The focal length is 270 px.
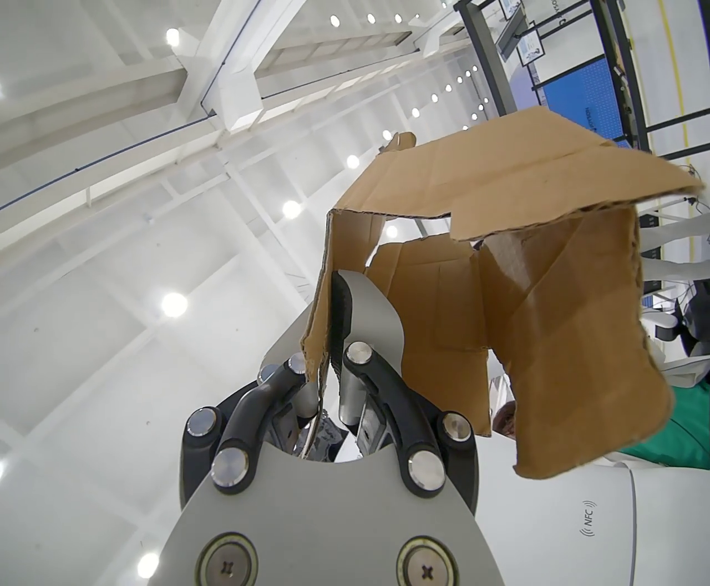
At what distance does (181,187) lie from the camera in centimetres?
430.2

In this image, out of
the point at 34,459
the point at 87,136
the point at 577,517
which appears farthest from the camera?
the point at 87,136

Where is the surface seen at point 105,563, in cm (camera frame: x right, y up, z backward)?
(-323.0, -396.0, -362.6)

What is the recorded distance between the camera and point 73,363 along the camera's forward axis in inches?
142.51

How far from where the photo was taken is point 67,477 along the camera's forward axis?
11.497 feet

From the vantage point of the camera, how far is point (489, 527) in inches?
11.73

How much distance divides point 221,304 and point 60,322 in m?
2.013

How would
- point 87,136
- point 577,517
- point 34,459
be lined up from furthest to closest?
point 87,136 > point 34,459 > point 577,517

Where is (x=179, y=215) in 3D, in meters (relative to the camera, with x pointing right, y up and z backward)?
(-2.384, 1.210, -4.259)

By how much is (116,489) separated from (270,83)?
7023 millimetres

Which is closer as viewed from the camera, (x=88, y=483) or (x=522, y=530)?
(x=522, y=530)

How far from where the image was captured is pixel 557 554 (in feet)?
0.801

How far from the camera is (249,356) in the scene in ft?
14.574

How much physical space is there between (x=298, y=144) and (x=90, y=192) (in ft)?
11.073

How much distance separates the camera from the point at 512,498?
30.8cm

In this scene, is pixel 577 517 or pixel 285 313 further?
pixel 285 313

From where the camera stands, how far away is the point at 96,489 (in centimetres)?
366.7

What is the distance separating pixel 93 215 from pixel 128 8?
322.6cm

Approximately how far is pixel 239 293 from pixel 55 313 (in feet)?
7.707

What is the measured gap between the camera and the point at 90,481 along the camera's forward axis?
3.642 m

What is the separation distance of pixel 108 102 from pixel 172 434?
516.3cm

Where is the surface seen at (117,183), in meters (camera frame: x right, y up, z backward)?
(-2.977, 1.527, -3.733)

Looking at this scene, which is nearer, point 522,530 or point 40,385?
point 522,530
